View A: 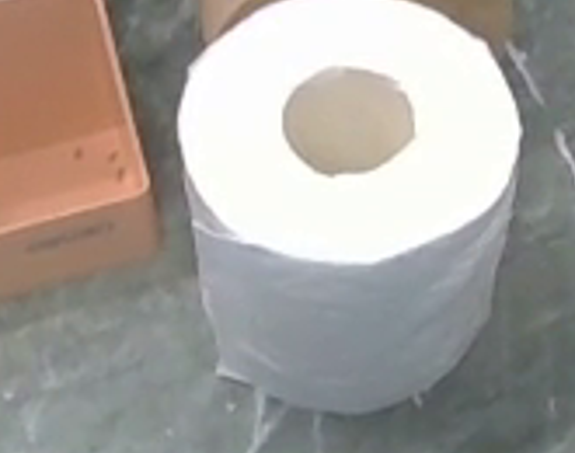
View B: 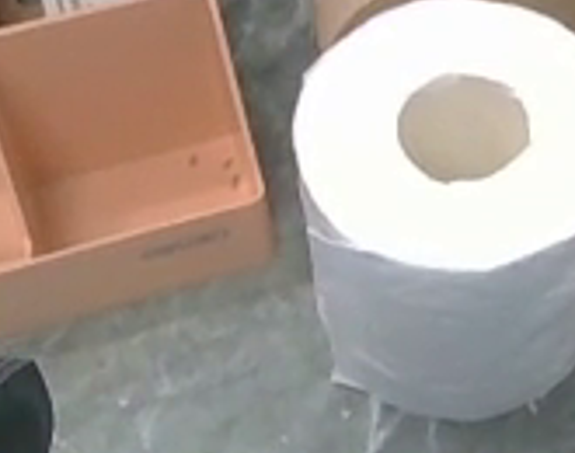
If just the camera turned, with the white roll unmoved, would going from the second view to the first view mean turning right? yes
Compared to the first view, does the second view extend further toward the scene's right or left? left
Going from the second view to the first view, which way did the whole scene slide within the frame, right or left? left
